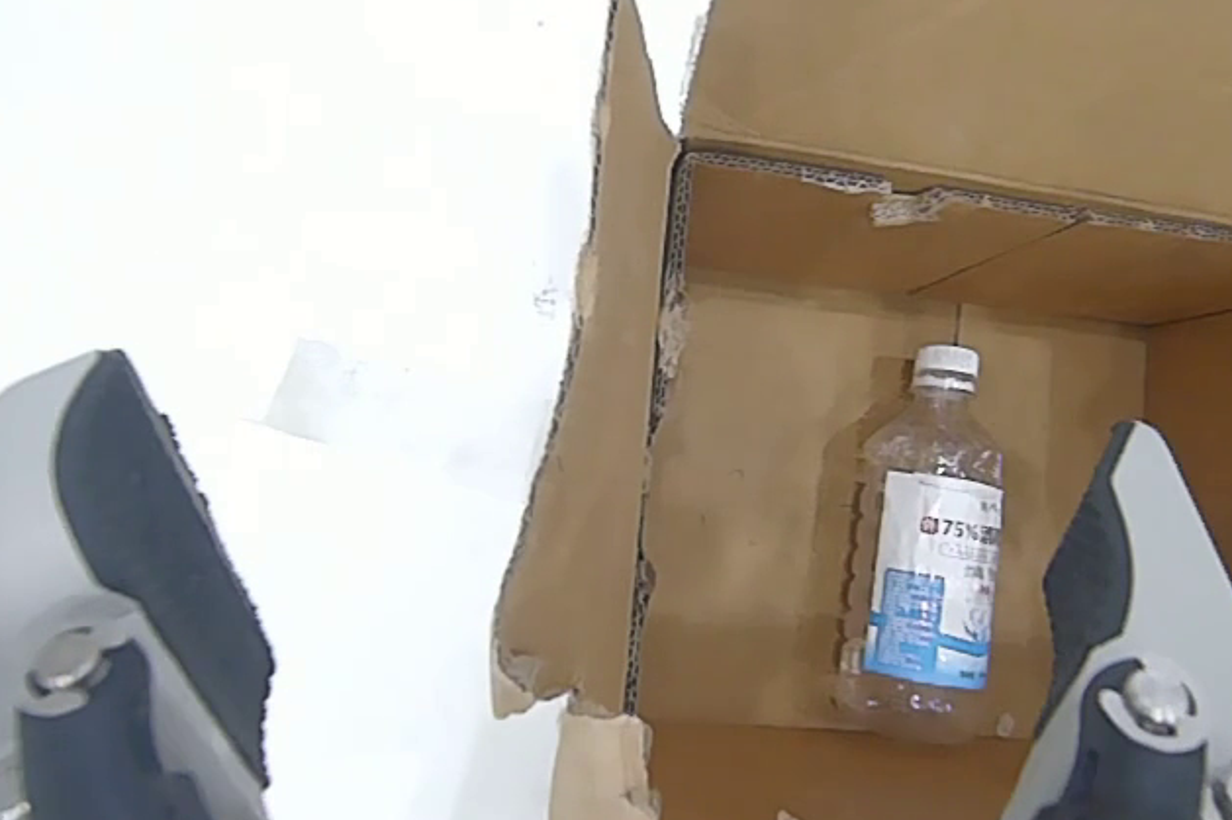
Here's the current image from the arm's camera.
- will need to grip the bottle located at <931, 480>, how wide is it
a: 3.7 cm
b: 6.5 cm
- b
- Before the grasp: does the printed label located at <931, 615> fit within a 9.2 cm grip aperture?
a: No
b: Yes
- b
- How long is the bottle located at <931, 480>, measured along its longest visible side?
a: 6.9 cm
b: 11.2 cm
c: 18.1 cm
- c
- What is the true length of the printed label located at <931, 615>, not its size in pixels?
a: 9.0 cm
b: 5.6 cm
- a
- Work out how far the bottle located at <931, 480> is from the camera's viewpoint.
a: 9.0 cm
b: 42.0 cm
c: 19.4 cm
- b
